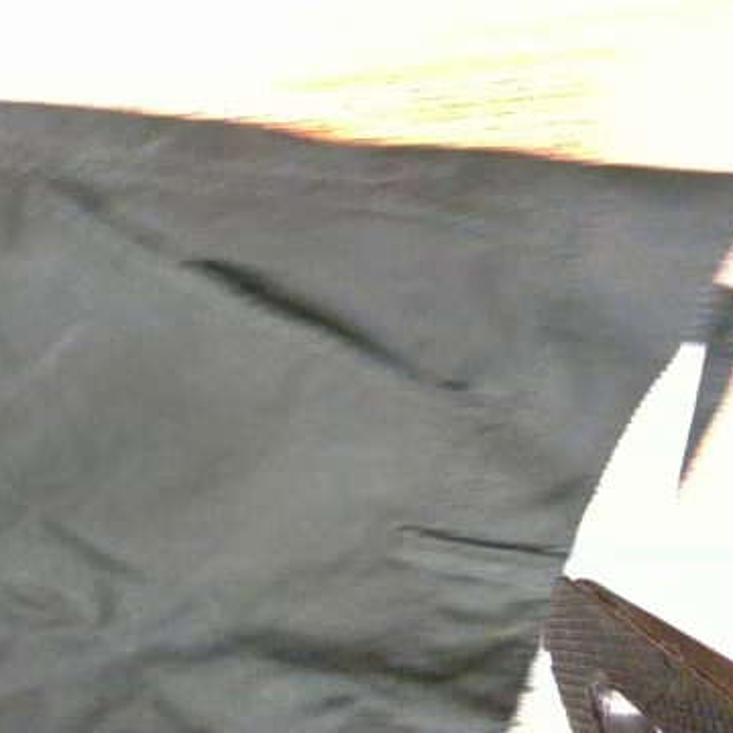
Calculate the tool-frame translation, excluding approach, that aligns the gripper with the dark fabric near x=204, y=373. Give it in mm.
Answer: left 28 millimeters, down 27 millimeters
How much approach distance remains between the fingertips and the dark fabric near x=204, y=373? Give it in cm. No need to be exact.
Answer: 13 centimeters
